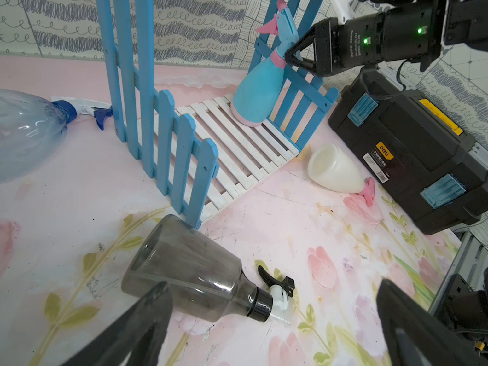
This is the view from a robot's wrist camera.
**Question:** Am I to the right of the light-blue bottle at pixel column 256, row 95, meaning I should slide left?
**Answer:** yes

**Question:** how far ahead of the gripper tips is the light-blue bottle at pixel column 256, row 95 along its axis
Roughly is fine. Say it as you would aloud.
**Answer:** thirty-seven centimetres

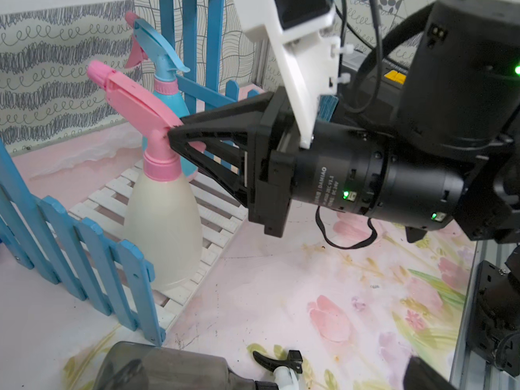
**Question:** Am I to the right of the light-blue bottle at pixel column 152, row 48, meaning I should slide left?
**Answer:** yes

**Question:** how far ahead of the gripper tips is the light-blue bottle at pixel column 152, row 48 along its axis
Roughly is fine. Say it as you would aloud.
**Answer:** thirty-three centimetres

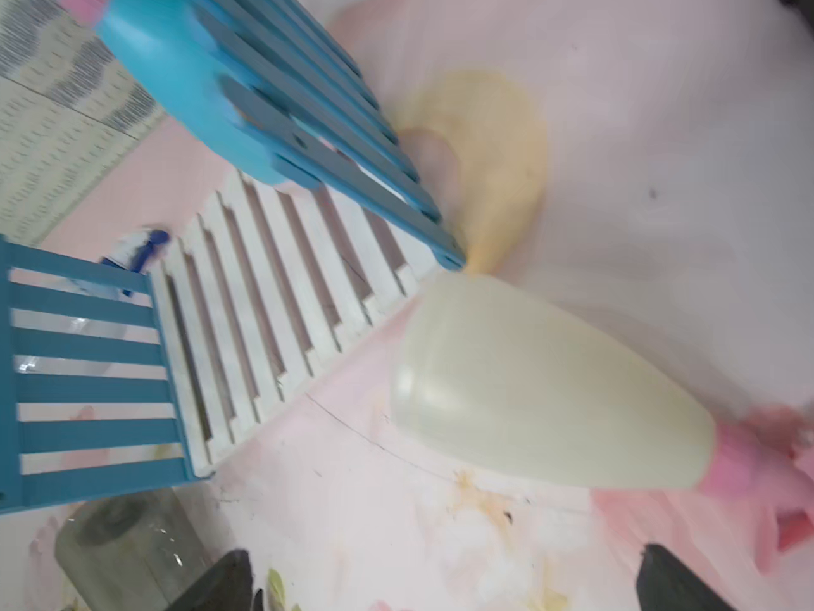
**Question:** Am I to the right of the light-blue bottle, meaning I should slide left?
**Answer:** yes

**Question:** how far ahead of the gripper tips is the light-blue bottle along its axis
Roughly is fine. Say it as you would aloud.
**Answer:** twenty centimetres

